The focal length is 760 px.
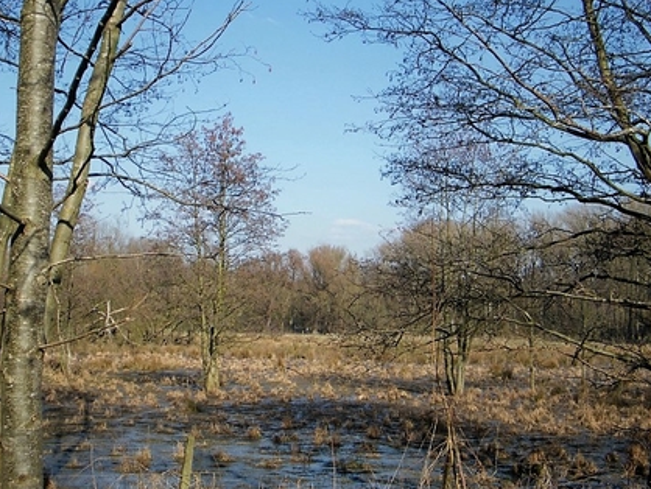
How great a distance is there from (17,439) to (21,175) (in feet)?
3.50

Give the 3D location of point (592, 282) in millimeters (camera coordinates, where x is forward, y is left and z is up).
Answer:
(9019, -3119, -442)

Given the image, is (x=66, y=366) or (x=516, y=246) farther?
(x=66, y=366)

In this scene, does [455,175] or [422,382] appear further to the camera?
[422,382]

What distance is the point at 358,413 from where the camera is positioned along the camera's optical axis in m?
19.5

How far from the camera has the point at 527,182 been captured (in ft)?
27.7

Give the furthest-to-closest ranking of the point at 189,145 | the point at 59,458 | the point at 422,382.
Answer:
1. the point at 422,382
2. the point at 59,458
3. the point at 189,145

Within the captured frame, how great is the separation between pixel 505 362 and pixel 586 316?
882 inches

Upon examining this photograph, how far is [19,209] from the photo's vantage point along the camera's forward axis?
3.11m

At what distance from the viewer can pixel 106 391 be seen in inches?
894

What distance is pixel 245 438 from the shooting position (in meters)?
15.3

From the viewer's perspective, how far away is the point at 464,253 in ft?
28.5

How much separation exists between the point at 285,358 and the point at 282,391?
33.7 feet

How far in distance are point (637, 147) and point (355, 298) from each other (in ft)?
11.0

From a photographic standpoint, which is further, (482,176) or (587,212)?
(587,212)

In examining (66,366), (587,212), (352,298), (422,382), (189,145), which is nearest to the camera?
(189,145)

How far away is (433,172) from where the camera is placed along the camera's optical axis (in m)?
8.35

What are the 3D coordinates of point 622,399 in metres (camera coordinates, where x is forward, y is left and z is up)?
(20.60, -7.86, -4.10)

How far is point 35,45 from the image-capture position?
326 centimetres

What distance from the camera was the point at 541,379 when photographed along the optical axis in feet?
83.3

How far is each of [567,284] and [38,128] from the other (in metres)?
5.78

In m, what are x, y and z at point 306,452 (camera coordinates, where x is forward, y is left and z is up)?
(13.88, 0.35, -3.73)

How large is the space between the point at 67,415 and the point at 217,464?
281 inches
